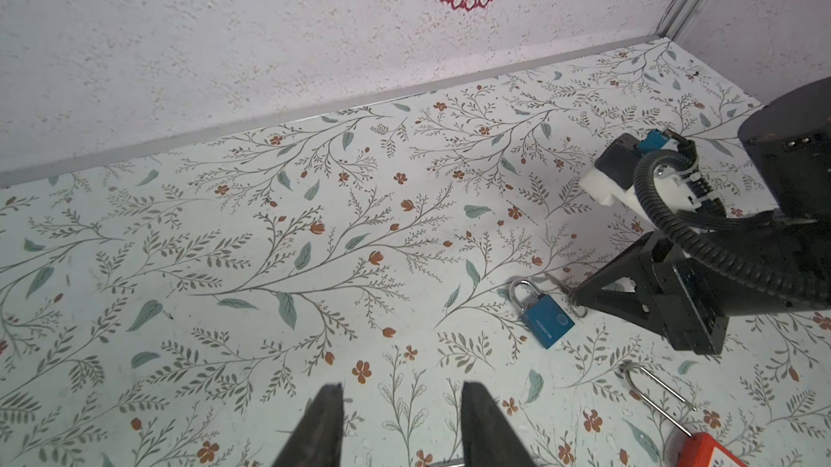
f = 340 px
> Is the blue padlock slimmer than 6 centimeters? Answer in JSON.
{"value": true}
> Must the blue padlock go left or right to be in the horizontal centre of the picture? Answer in JSON.
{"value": "left"}
